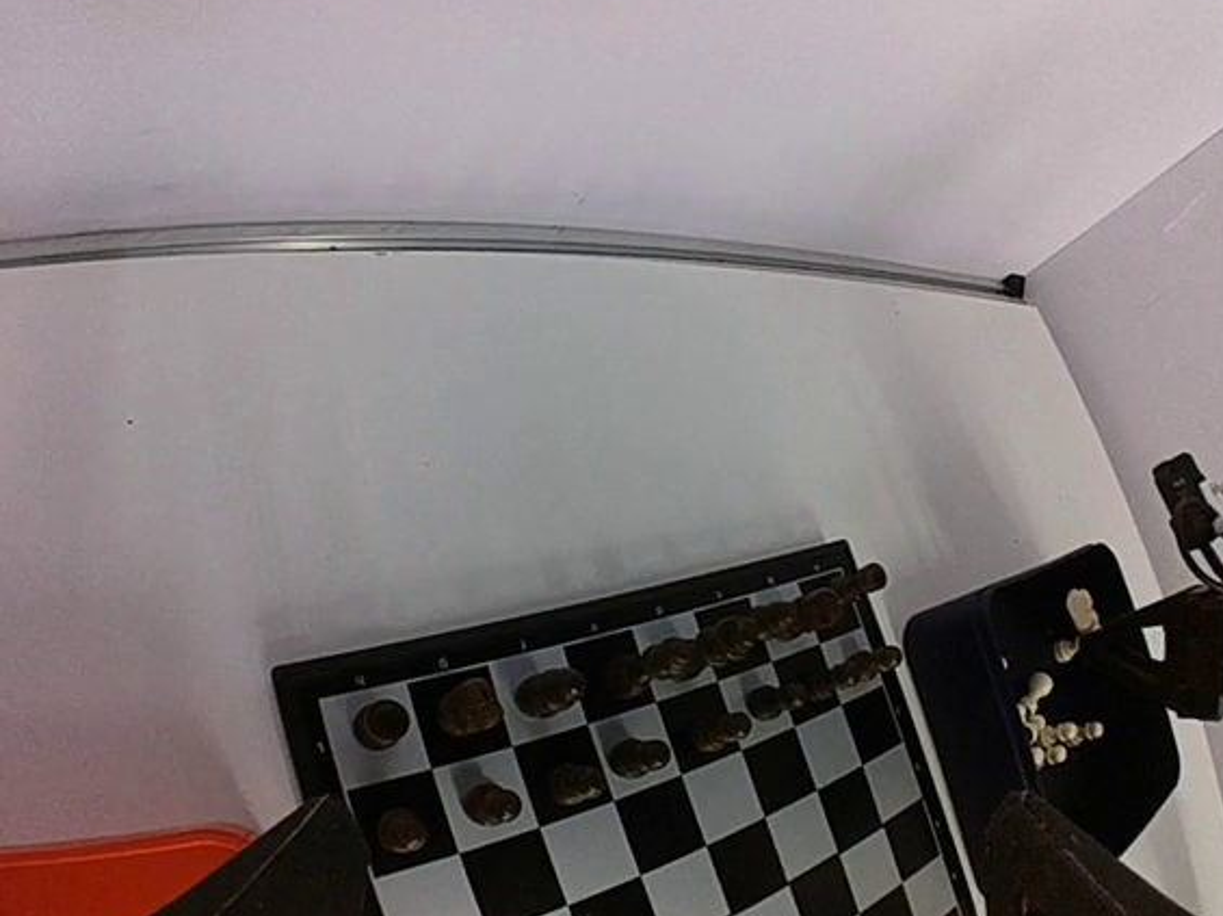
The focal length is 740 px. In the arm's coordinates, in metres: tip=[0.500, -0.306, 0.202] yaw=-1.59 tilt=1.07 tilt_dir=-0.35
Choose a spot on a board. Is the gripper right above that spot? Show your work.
Board: at (776, 869)
Spot straight below the gripper: (417, 848)
Offset right in the picture ≈ 0.151 m
Offset up in the picture ≈ -0.002 m
Picture right, in the arm's axes = (cos(yaw), sin(yaw)) = (cos(-1.59), sin(-1.59)) = (-0.019, -1.000)
Picture up, in the arm's axes = (-sin(yaw), cos(yaw)) = (1.000, -0.019)
Move = offset right * picture right + offset up * picture up = 0.151 * (-0.019, -1.000) + (-0.002) * (1.000, -0.019) = (-0.005, -0.151) m
Target = tip + move = (0.500, -0.306) + (-0.005, -0.151) = (0.495, -0.457) m
Distance to move = sqrt((-0.005)^2 + (-0.151)^2) = 0.151 m
Lined up (within 0.02 m)? 0.151 >= 0.02, so no
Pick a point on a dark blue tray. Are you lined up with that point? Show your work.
Dark blue tray: at (975, 648)
Spot straight below the gripper: (417, 848)
Offset right in the picture ≈ 0.258 m
Offset up in the picture ≈ 0.102 m
Picture right, in the arm's axes = (cos(yaw), sin(yaw)) = (cos(-1.59), sin(-1.59)) = (-0.019, -1.000)
Picture up, in the arm's axes = (-sin(yaw), cos(yaw)) = (1.000, -0.019)
Move = offset right * picture right + offset up * picture up = 0.258 * (-0.019, -1.000) + 0.102 * (1.000, -0.019) = (0.097, -0.260) m
Target = tip + move = (0.500, -0.306) + (0.097, -0.260) = (0.597, -0.566) m
Distance to move = sqrt(0.097^2 + (-0.260)^2) = 0.278 m
Lined up (within 0.02 m)? 0.278 >= 0.02, so no
